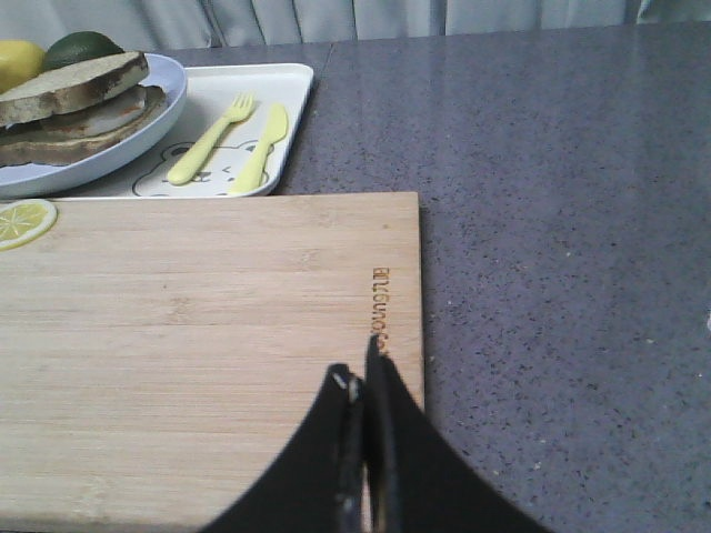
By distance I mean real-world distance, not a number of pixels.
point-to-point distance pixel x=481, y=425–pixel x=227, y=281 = 17.1 cm
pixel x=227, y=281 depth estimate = 33.9 cm
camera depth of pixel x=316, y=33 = 69.9 cm
